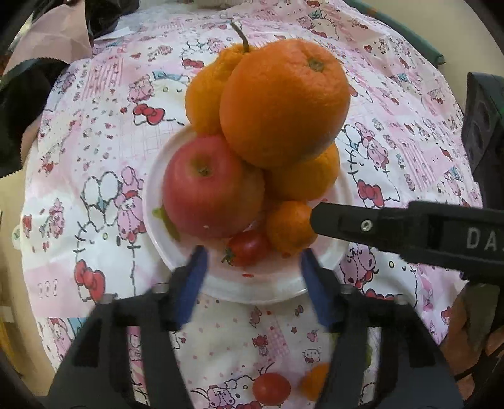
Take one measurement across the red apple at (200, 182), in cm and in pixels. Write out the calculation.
Physical span ≈ 7.4 cm
Opposite edges: (172, 157), (248, 225)
Span in the image = √((248 − 172)² + (225 − 157)²) = 102 px
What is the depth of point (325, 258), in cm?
15.4
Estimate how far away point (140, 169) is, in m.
0.177
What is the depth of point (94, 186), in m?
0.157
